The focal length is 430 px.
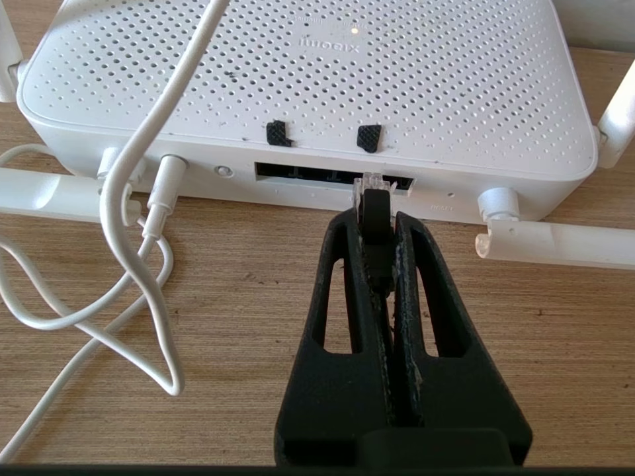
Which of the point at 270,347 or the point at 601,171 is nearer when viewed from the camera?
the point at 270,347

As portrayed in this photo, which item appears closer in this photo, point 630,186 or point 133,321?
point 133,321

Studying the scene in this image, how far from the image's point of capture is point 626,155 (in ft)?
0.64

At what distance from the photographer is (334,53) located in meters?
0.16

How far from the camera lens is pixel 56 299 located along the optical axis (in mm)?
145

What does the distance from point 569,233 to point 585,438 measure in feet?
0.22

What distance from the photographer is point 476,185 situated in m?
0.15

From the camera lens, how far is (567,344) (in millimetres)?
150

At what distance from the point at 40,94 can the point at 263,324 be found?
106 mm

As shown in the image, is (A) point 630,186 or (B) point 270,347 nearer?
(B) point 270,347

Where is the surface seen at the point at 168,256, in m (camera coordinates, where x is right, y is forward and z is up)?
(-0.053, 0.157, -0.007)

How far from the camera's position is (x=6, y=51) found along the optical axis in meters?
0.16

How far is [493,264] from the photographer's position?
0.17 m

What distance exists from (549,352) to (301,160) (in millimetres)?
110

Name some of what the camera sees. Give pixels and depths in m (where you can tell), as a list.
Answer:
- thin white cord (122, 166)
- ethernet cable (375, 225)
- router (312, 86): 0.153 m

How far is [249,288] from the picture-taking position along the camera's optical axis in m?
0.15

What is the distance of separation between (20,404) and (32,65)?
11.2 cm

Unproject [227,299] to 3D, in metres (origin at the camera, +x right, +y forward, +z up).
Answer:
(-0.031, 0.152, -0.021)
